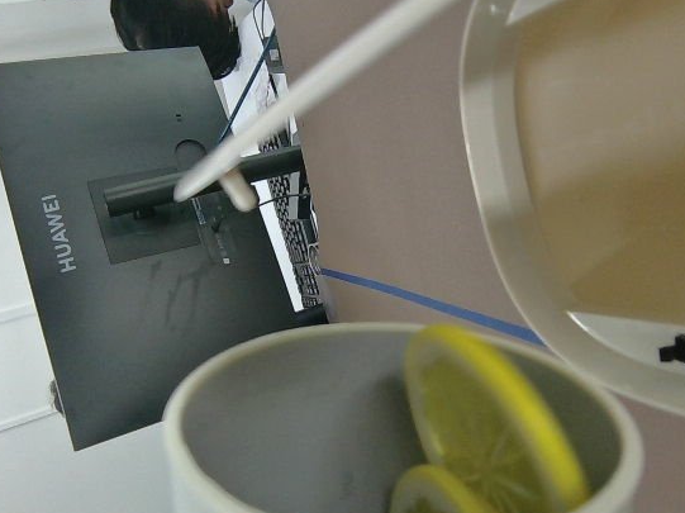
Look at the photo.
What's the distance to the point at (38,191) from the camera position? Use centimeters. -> 76 centimeters
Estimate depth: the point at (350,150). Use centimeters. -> 59 centimeters
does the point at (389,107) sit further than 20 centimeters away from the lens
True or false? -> True
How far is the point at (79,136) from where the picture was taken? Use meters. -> 0.80 meters
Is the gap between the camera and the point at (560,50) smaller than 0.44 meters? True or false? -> True
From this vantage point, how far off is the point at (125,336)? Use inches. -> 29 inches
